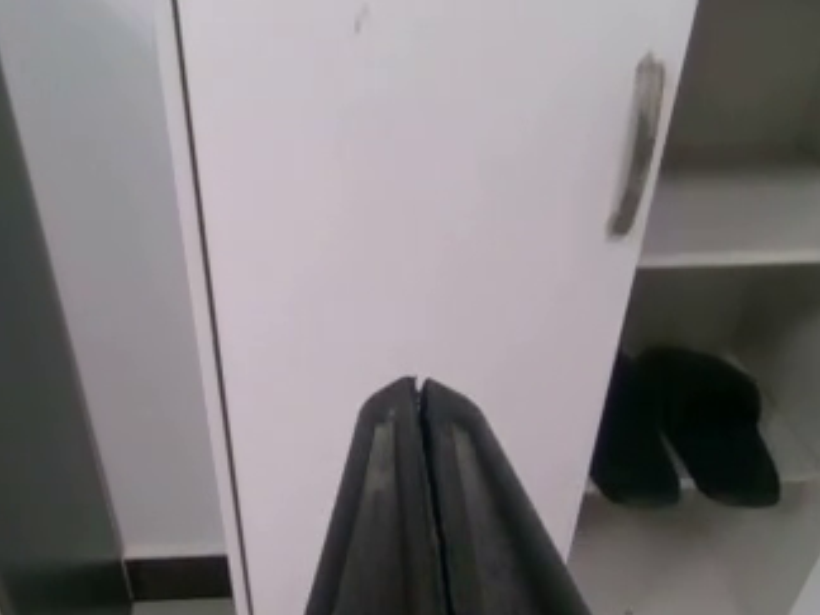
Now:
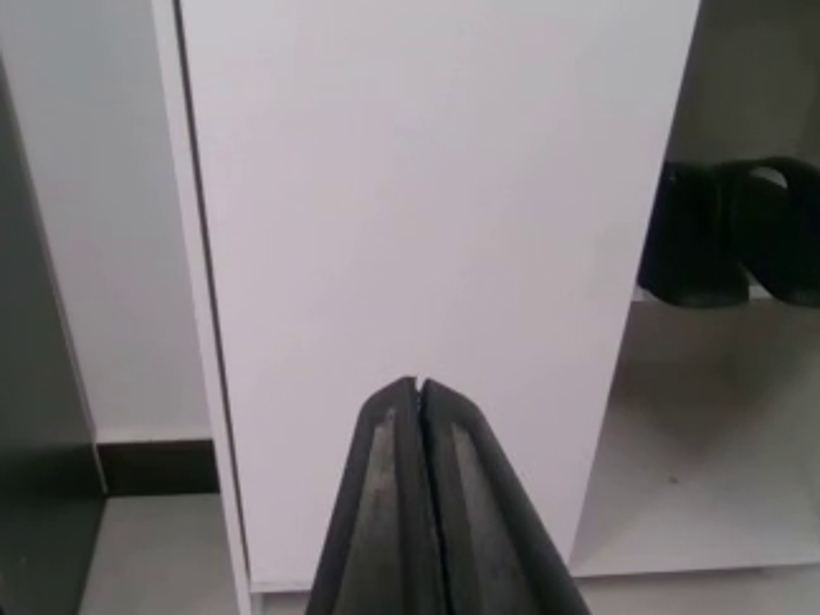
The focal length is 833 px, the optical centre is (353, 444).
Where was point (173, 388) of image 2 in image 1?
[191, 500]
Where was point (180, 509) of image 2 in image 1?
[199, 614]
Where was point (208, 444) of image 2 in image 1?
[223, 552]
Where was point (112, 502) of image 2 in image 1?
[138, 607]
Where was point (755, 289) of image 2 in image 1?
[685, 481]
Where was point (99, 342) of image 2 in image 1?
[129, 477]
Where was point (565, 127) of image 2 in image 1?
[521, 407]
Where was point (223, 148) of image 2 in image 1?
[250, 423]
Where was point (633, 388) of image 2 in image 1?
[599, 516]
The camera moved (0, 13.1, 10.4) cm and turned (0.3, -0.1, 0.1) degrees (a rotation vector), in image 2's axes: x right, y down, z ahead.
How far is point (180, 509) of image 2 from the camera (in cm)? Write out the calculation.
Match in image 1: (199, 614)
Lens distortion: small
With the camera's turn undone = (199, 614) rotated by (-0.3, 0.1, -0.1) degrees = (201, 619)
Parallax in y = 619 - 509 = 110 px
Pixels from centre = 619 - 444 = 175 px
Depth = (focal length * move down - pixels from centre * move ahead) / parallax = (833 * 13.1 - 175 * 10.4) / 110 = (10912.3 - 1820) / 110 = 9092.3 / 110 = 82.7 cm
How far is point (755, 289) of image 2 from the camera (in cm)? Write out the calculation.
Match in image 1: (685, 481)
Lens distortion: small
With the camera's turn undone = (685, 481) rotated by (-0.3, 0.1, -0.1) degrees = (687, 485)
Parallax in y = 485 - 289 = 196 px
Pixels from centre = 485 - 444 = 41 px
Depth = (focal length * move down - pixels from centre * move ahead) / parallax = (833 * 13.1 - 41 * 10.4) / 196 = (10912.3 - 426.4) / 196 = 10485.9 / 196 = 53.5 cm
